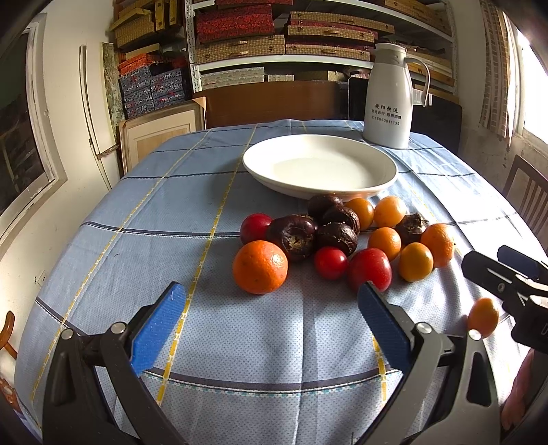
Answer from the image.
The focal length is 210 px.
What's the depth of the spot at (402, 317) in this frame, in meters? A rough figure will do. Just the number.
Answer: 0.07
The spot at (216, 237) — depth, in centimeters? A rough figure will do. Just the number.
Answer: 24
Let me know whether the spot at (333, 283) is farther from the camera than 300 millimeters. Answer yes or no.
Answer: No
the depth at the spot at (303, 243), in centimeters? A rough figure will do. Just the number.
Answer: 19
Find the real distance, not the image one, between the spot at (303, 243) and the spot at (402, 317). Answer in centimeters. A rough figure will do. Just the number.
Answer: 12
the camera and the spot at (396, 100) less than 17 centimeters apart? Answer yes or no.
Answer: No
